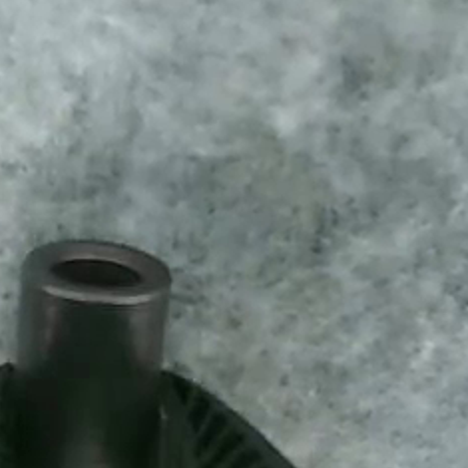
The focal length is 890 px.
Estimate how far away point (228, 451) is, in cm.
10.8
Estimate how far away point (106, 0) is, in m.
0.121
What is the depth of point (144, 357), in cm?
11.1
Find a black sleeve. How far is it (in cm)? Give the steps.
Pixel: (88, 351)
Edges: (17, 385), (154, 397)
Apparent span = sqrt((154 - 17)**2 + (397 - 385)**2) = 138 px
True span ~ 1.7 cm
Distance from the camera = focal length * true span / apparent span = 890 * 1.7 / 138 = 11.0 cm
